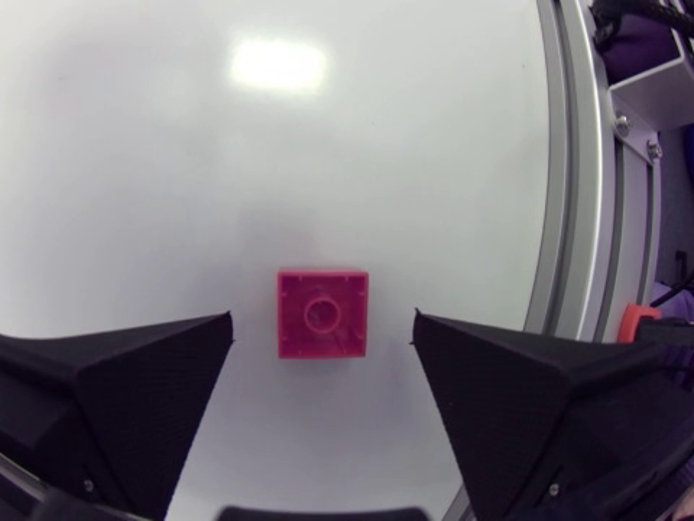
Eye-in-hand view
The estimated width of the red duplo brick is three centimetres.
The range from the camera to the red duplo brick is twelve centimetres.
